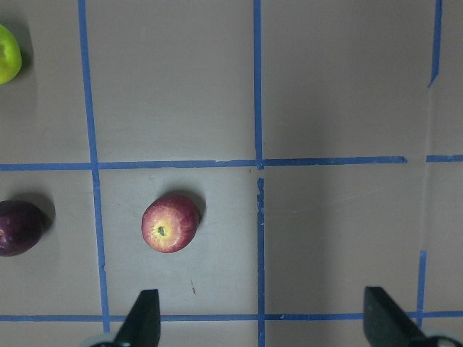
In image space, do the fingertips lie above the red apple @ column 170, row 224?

no

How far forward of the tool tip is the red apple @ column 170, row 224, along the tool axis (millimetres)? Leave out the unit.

270

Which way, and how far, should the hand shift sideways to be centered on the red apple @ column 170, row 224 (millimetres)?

left 96

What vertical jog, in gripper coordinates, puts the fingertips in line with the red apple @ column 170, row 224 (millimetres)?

down 37

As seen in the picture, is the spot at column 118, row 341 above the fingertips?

no

